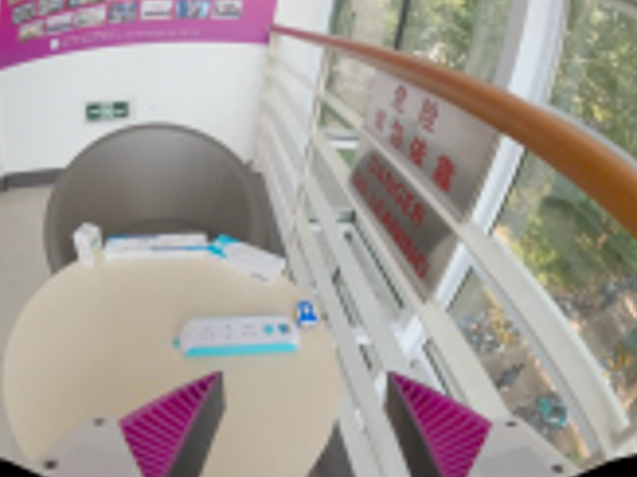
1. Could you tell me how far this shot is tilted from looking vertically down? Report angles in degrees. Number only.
54
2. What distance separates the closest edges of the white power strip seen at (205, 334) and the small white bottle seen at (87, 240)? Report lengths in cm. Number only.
27.3
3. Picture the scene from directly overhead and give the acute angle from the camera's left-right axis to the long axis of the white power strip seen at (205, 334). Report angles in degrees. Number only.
12
